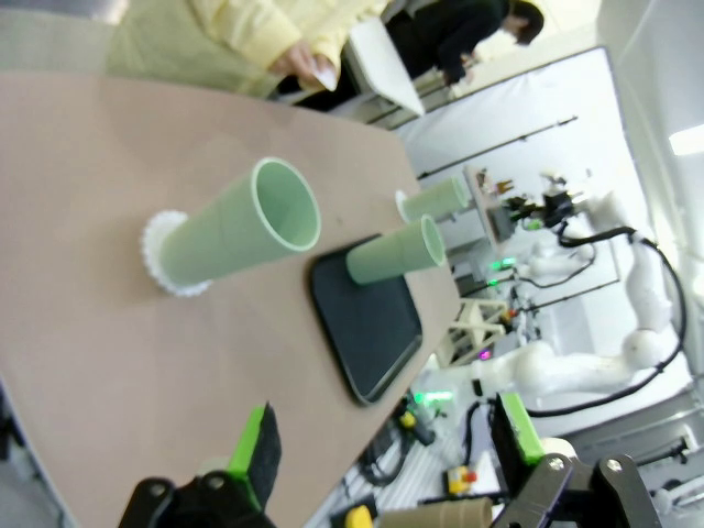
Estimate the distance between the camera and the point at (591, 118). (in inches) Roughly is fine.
105
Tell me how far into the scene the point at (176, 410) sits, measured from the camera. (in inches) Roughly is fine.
14
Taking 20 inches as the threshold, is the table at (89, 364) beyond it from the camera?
no
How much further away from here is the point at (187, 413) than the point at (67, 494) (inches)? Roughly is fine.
5
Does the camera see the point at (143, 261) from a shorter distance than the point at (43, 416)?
no
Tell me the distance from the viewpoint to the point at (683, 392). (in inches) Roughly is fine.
100
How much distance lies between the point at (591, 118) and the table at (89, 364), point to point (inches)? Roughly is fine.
136
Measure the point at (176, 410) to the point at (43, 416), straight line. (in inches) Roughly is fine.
6
